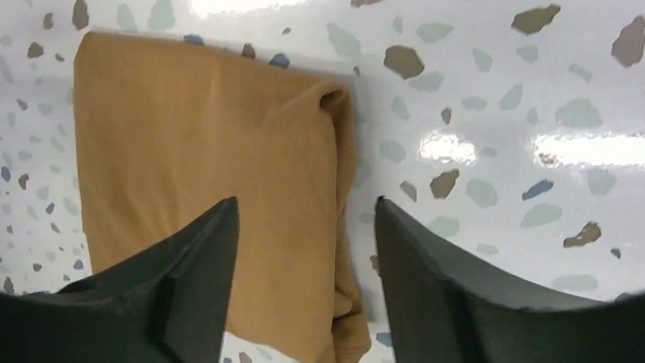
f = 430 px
Looking down the gripper's axis, the fingertips are behind the tan cloth @ x=186, y=126 by 101 mm.
The lateral offset of the tan cloth @ x=186, y=126 from the gripper fingertips is 75 mm to the left.
